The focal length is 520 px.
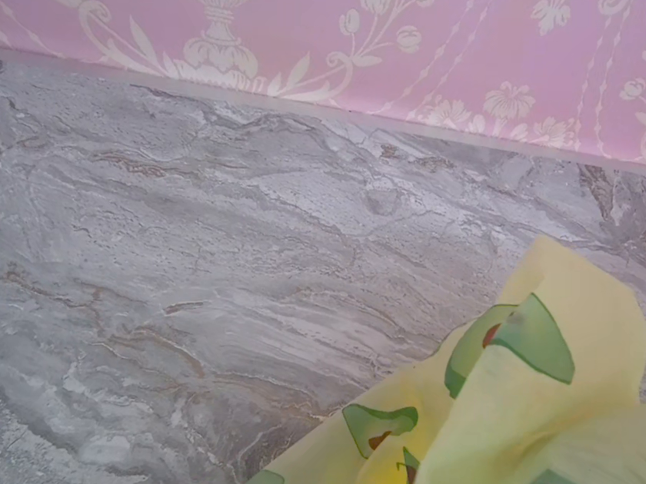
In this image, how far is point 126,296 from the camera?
34.9 cm

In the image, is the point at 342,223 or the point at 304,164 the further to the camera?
the point at 304,164

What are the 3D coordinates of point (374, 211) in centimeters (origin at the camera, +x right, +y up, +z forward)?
(4.6, 2.2, 43.0)

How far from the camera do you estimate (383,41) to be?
489 mm

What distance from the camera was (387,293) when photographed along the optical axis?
0.38 m

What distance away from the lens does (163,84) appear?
1.618 ft

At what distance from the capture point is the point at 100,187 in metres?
0.41

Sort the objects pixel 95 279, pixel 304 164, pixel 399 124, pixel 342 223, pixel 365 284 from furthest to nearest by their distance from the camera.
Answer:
pixel 399 124, pixel 304 164, pixel 342 223, pixel 365 284, pixel 95 279

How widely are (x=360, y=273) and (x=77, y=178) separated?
21.2 centimetres

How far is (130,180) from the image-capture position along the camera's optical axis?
0.41 meters

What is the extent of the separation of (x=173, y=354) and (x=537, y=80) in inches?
16.08

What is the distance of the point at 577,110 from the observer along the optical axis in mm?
523

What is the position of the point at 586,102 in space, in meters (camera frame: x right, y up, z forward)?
(0.271, 0.132, 0.515)

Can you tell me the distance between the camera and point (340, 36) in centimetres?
48.7

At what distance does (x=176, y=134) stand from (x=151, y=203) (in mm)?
74

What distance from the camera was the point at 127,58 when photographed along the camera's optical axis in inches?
20.33

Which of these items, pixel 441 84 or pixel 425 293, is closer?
pixel 425 293

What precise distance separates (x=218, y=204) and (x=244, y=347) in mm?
119

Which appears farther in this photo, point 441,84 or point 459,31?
point 441,84

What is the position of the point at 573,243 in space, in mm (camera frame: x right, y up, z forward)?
(226, -1, 441)

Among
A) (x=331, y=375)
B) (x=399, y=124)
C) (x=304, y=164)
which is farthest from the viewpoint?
(x=399, y=124)

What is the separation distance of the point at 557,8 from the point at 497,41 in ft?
0.18

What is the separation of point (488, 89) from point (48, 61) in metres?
0.39
